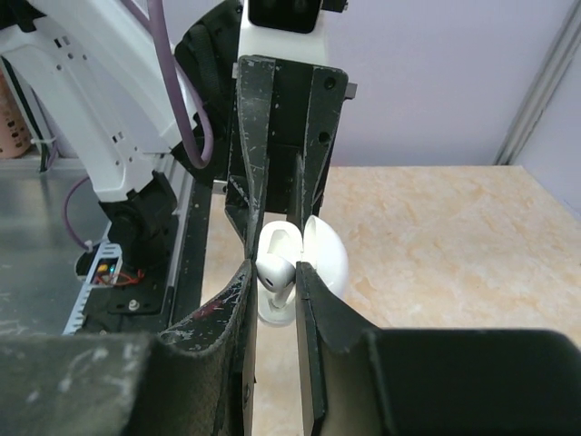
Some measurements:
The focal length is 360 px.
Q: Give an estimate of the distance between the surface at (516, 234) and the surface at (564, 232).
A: Around 9.9cm, point to point.
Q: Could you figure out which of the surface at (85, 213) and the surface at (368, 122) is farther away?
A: The surface at (368, 122), I'd say.
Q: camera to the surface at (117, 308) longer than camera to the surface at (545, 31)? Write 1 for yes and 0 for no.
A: 0
